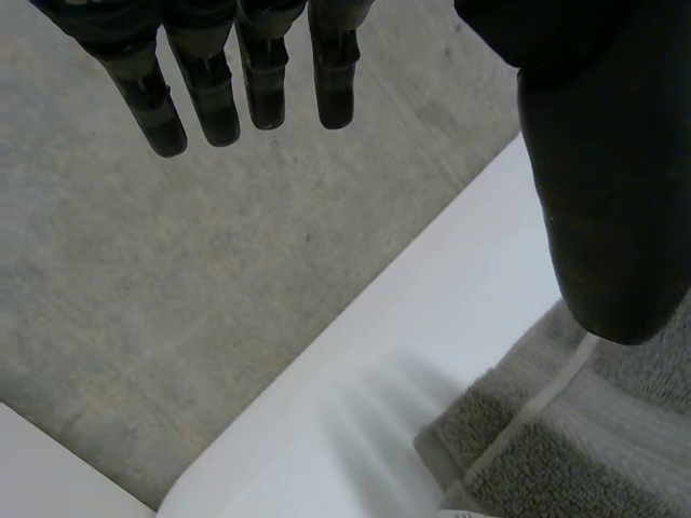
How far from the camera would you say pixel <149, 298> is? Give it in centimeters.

48.4

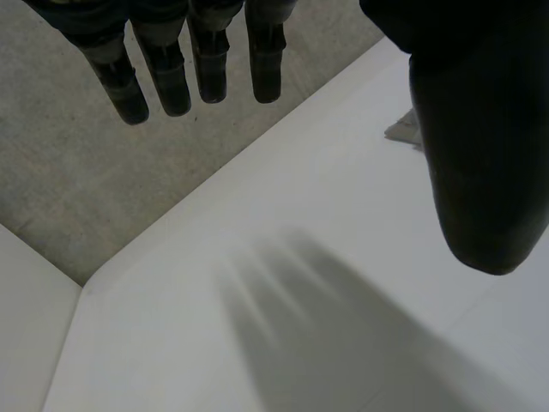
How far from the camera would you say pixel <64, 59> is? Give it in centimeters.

52.1

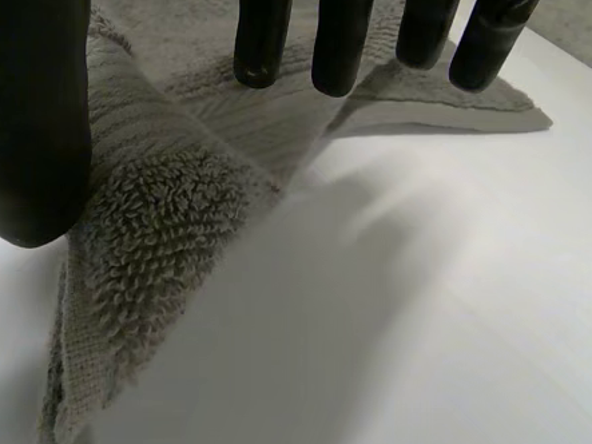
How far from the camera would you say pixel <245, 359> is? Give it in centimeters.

25.4

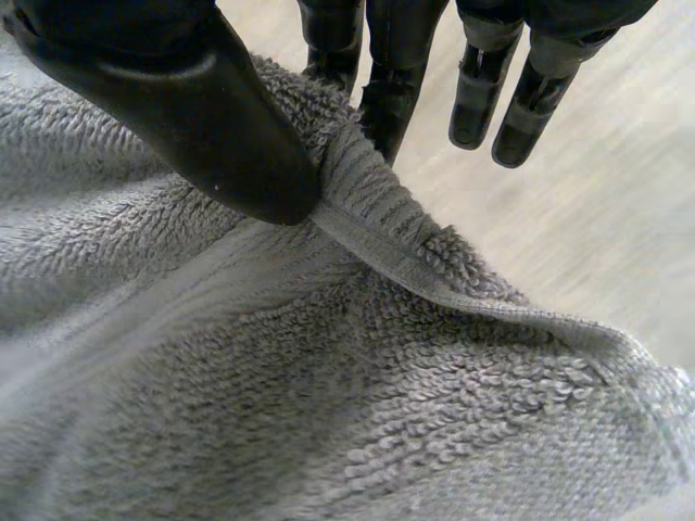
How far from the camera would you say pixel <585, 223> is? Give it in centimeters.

51.1

